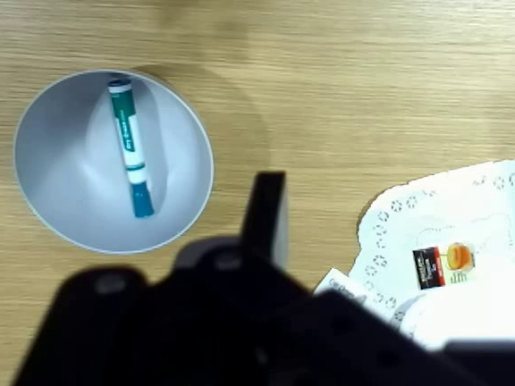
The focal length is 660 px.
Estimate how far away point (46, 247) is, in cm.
65.8
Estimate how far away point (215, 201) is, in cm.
65.3
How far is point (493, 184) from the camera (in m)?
0.657
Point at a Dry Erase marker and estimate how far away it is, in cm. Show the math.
Pixel: (121, 84)
Endpoints: (118, 79), (144, 216)
Size in pixels = √((144 − 118)² + (216 − 79)²) = 139 px
Real size ≈ 13.4 cm
Distance = focal length × real size / size in pixels = 660 × 13.4 / 139 = 63.6 cm
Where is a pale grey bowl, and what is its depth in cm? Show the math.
Pixel: (69, 158)
Endpoints: (14, 162), (213, 162)
Size in pixels = 213 − 14 = 199 px
Real size ≈ 17.0 cm
Distance = focal length × real size / size in pixels = 660 × 17.0 / 199 = 56.4 cm
